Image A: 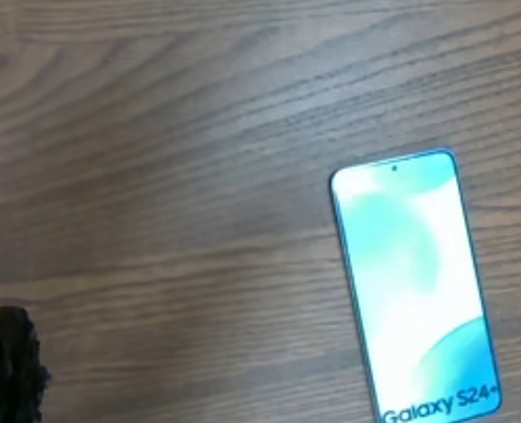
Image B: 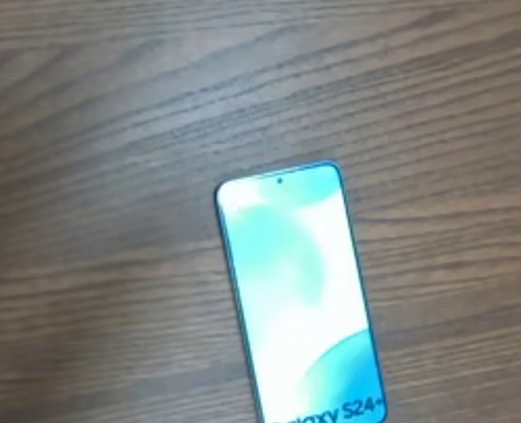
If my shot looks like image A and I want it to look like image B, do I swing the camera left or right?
Right
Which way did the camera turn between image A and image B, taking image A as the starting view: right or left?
Right
